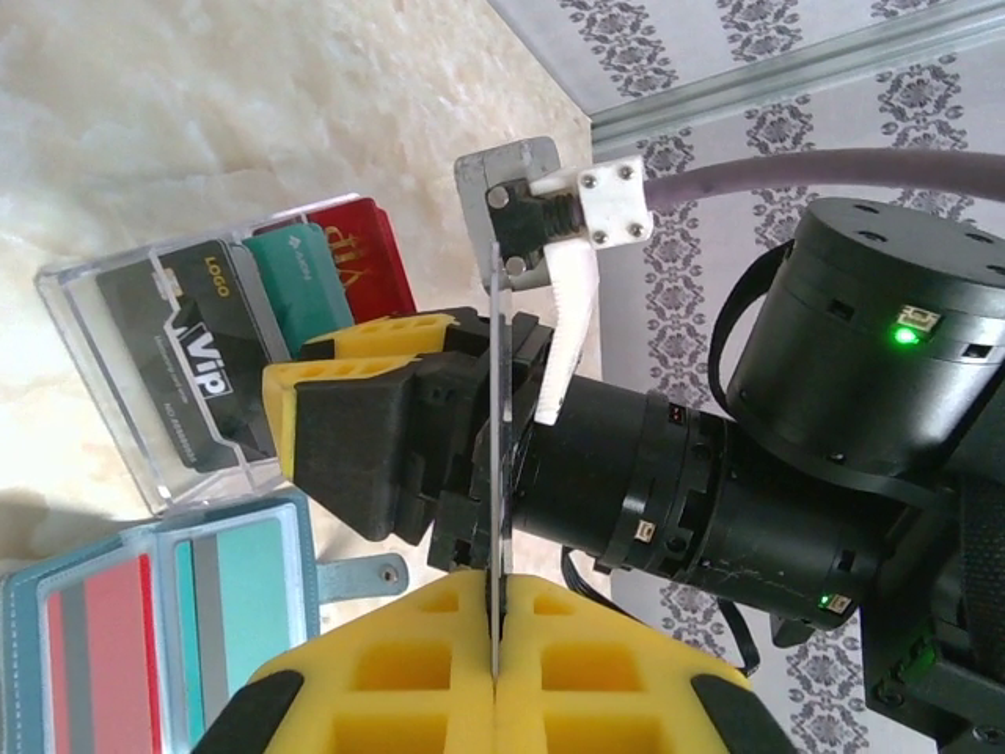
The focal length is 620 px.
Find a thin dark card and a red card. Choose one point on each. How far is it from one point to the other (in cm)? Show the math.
Thin dark card: at (214, 330), depth ≈ 23.7 cm
Red card: at (357, 226), depth ≈ 27.9 cm
Offset in the image plane ≈ 6.8 cm
Depth offset = 27.9 − 23.7 = 4.2 cm
Straight-line distance = √(offset in the image plane² + depth offset²) = √(6.8² + 4.2²) = 8.0 cm
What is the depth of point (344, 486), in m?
0.198
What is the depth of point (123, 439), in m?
0.246
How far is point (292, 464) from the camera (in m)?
0.202
